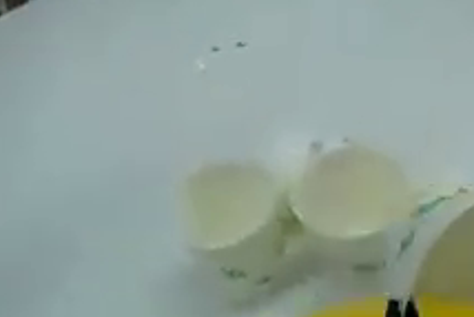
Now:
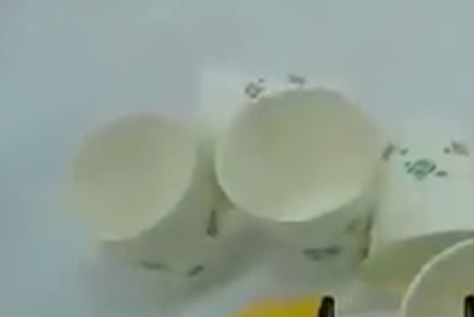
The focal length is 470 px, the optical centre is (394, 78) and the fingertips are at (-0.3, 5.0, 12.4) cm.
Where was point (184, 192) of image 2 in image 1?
[265, 219]
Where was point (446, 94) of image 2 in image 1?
[469, 155]
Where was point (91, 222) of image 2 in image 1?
[192, 236]
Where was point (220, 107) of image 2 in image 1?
[291, 159]
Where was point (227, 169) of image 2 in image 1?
[299, 203]
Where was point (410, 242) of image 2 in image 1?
[435, 261]
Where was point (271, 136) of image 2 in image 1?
[335, 182]
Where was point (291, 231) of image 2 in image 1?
[348, 246]
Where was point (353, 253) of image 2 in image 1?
[388, 270]
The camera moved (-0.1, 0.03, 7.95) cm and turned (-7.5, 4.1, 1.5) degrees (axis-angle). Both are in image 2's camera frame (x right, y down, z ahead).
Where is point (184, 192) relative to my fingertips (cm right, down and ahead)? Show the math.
Same point in image 1: (265, 219)
Lens distortion: too large to triangulate
Estimated depth: about 18.5 cm
Right of the camera: about -9.1 cm
Down from the camera: about 4.9 cm
From the fingertips = (right, down, depth) - fingertips = (-9.1, 4.9, 18.5) - (-0.3, 5.0, 12.4) = (-8.8, -0.1, 6.1) cm
Would closing now pinch that exact spot? no
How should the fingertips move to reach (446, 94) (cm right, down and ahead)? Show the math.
Same point in image 1: (469, 155)
Lens distortion: too large to triangulate
Estimated depth: about 33.3 cm
Right of the camera = (x - centre x) * depth / focal length = (446 - 394) * 33.3 / 470 = 3.7 cm
Down from the camera = (y - centre y) * depth / focal length = (94 - 78) * 33.3 / 470 = 1.1 cm
From the fingertips = (right, down, depth) - fingertips = (3.7, 1.1, 33.3) - (-0.3, 5.0, 12.4) = (4.0, -3.9, 20.9) cm
Would closing now pinch that exact spot? no
